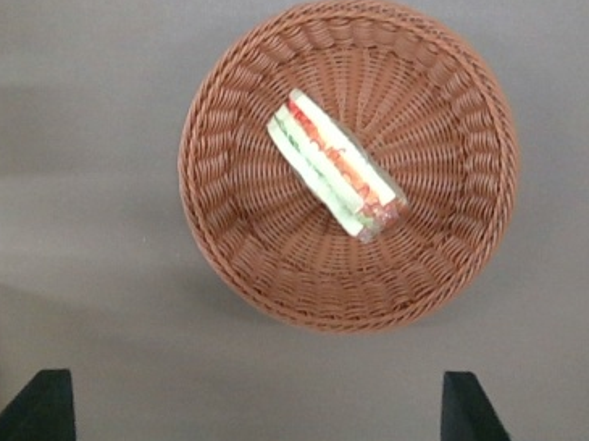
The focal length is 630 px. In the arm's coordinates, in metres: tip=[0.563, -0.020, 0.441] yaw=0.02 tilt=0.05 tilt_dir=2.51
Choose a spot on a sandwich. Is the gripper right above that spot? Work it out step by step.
Sandwich: pixel (338, 165)
Spot straight below the gripper: (308, 186)
Gap right in the picture ≈ 0.023 m
Gap up in the picture ≈ 0.018 m
Picture right, in the arm's axes = (cos(yaw), sin(yaw)) = (cos(0.02), sin(0.02)) = (1.000, 0.020)
Picture up, in the arm's axes = (-sin(yaw), cos(yaw)) = (-0.020, 1.000)
Move = gap right × picture right + gap up × picture up = 0.023 × (1.000, 0.020) + 0.018 × (-0.020, 1.000) = (0.023, 0.018) m
Goal = tip + move = (0.563, -0.020) + (0.023, 0.018) = (0.586, -0.002) m
Distance to move = √(0.023² + 0.018²) = 0.029 m
Lined up (within 0.02 m)? 0.029 ≥ 0.02, so no
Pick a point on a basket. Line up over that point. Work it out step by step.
Basket: pixel (434, 107)
Spot straight below the gripper: (308, 186)
Gap right in the picture ≈ 0.113 m
Gap up in the picture ≈ 0.061 m
Picture right, in the arm's axes = (cos(yaw), sin(yaw)) = (cos(0.02), sin(0.02)) = (1.000, 0.020)
Picture up, in the arm's axes = (-sin(yaw), cos(yaw)) = (-0.020, 1.000)
Move = gap right × picture right + gap up × picture up = 0.113 × (1.000, 0.020) + 0.061 × (-0.020, 1.000) = (0.112, 0.063) m
Goal = tip + move = (0.563, -0.020) + (0.112, 0.063) = (0.675, 0.043) m
Distance to move = √(0.112² + 0.063²) = 0.129 m
Lined up already (within 0.02 m)? 0.129 ≥ 0.02, so no
